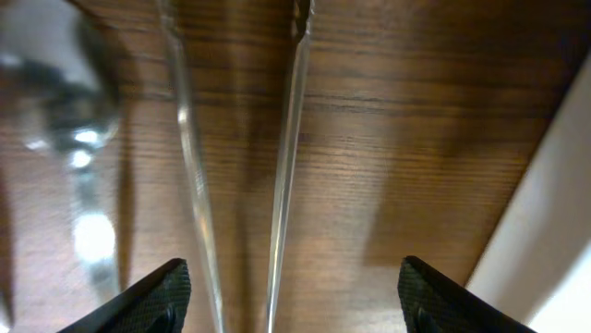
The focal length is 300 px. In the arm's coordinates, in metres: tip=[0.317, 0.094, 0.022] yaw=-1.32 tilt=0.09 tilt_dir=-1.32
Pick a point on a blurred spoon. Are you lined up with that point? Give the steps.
Blurred spoon: pixel (79, 139)
Where the gripper would land: (287, 213)
Gap right in the image ≈ -0.070 m
Gap up in the image ≈ 0.036 m
Image right, in the arm's axes = (cos(yaw), sin(yaw)) = (cos(-1.32), sin(-1.32)) = (0.248, -0.969)
Image up, in the arm's axes = (-sin(yaw), cos(yaw)) = (0.969, 0.248)
Move = gap right * image right + gap up * image up = -0.070 * (0.248, -0.969) + 0.036 * (0.969, 0.248) = (0.018, 0.077) m
Goal = tip + move = (0.317, 0.094) + (0.018, 0.077) = (0.335, 0.171) m
Distance to move = sqrt(0.018^2 + 0.077^2) = 0.079 m
Lined up (within 0.02 m)? 0.079 >= 0.02, so no
